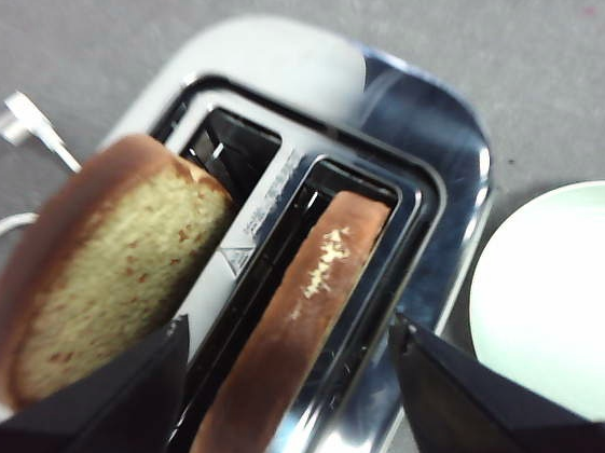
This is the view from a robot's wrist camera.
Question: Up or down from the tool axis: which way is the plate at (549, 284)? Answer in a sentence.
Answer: To aim directly at the plate at (549, 284), the end effector must shift, in its own frame, down.

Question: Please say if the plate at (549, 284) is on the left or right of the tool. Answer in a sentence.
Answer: Relative to my fingers, the plate at (549, 284) is on my right.

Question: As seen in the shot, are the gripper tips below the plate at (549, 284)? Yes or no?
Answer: Yes.

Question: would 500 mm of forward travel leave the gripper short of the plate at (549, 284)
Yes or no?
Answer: no

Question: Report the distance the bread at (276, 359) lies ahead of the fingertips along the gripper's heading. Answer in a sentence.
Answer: Measured along the approach axis, the fingertips are short of the bread at (276, 359) by 2.0 cm.

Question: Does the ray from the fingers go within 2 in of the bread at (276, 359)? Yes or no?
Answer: yes

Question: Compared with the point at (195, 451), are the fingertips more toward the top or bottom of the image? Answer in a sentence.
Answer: The fingertips are closer to the top edge than the point at (195, 451).

